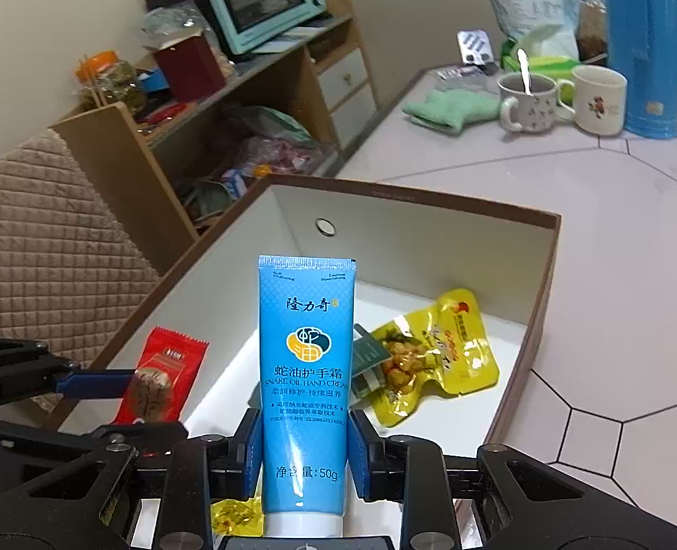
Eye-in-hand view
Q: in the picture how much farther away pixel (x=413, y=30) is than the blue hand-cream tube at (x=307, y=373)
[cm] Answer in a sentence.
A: Pixel (x=413, y=30) sits deeper in the scene than the blue hand-cream tube at (x=307, y=373), by 108.0 cm.
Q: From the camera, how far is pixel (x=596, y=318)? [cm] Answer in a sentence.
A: Seen from the camera, pixel (x=596, y=318) lies at a depth of 31.4 cm.
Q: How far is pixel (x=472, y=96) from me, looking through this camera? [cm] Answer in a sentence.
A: The camera is separated from pixel (x=472, y=96) by 58.0 cm.
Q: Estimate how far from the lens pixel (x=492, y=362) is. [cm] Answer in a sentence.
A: From where the picture was taken, pixel (x=492, y=362) is about 30.1 cm away.
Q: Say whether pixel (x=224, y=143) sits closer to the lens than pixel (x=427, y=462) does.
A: No
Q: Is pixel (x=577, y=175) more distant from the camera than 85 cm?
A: No
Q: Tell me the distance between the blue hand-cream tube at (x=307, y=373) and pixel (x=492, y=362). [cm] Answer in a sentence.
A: Between the blue hand-cream tube at (x=307, y=373) and pixel (x=492, y=362), the distance is 22.6 cm.
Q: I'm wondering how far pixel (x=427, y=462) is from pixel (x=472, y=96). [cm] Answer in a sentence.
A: Pixel (x=472, y=96) and pixel (x=427, y=462) are 61.5 cm apart.
